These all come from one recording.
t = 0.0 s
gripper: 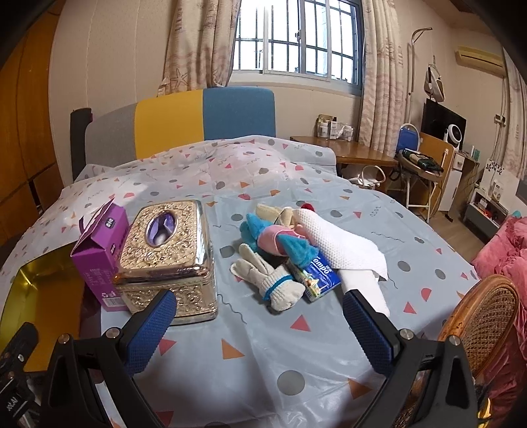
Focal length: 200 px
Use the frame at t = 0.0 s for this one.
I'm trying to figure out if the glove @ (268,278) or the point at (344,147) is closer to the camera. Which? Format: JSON {"result": "glove @ (268,278)"}
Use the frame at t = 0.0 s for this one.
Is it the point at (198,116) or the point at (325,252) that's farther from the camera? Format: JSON {"result": "point at (198,116)"}
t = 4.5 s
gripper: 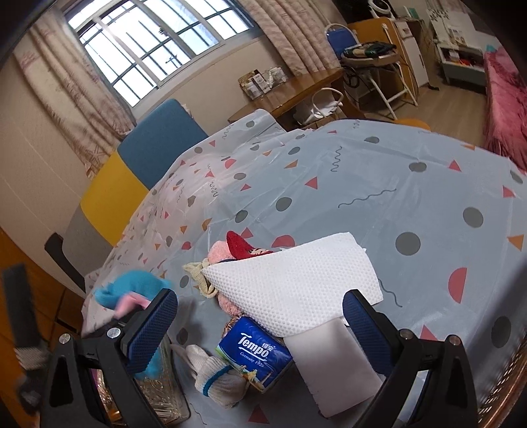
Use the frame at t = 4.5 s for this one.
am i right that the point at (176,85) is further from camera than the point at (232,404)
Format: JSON {"result": true}
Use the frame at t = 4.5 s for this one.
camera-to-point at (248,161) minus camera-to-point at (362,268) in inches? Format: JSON {"result_in": 13.5}
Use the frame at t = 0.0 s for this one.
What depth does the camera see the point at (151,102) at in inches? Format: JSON {"result_in": 31.8}
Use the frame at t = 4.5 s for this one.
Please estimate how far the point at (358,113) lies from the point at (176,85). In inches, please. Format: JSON {"result_in": 41.2}
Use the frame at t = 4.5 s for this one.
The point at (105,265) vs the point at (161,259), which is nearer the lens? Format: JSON {"result": "point at (161,259)"}
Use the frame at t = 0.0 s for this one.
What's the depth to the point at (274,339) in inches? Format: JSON {"result_in": 9.0}
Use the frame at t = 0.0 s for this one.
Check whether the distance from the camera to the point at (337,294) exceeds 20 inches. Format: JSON {"result": false}
